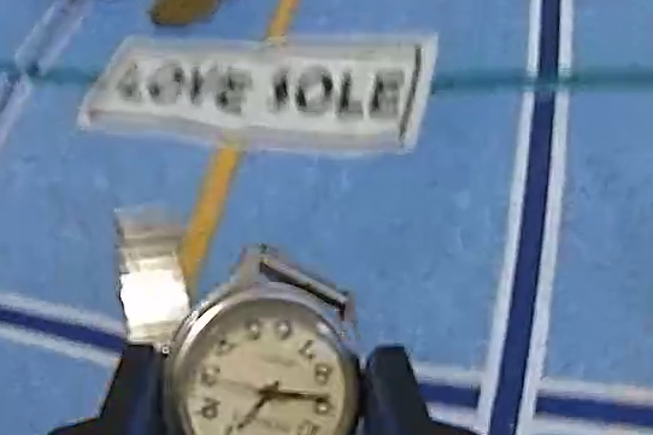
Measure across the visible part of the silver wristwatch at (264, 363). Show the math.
Physical size ≈ 2.9 cm
Edges: (166, 373), (354, 355)
Size in pixels = √((354 - 166)² + (373 - 355)²) = 189 px
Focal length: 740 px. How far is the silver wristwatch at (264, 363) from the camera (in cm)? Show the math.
Distance from the camera = focal length · physical size / size in pixels = 740 · 2.9 / 189 = 11.4 cm
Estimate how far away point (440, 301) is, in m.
0.148
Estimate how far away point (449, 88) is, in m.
0.179
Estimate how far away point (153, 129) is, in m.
0.204
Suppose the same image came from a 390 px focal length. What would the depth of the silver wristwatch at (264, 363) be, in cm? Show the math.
Distance from the camera = focal length · physical size / size in pixels = 390 · 2.9 / 189 = 6.0 cm
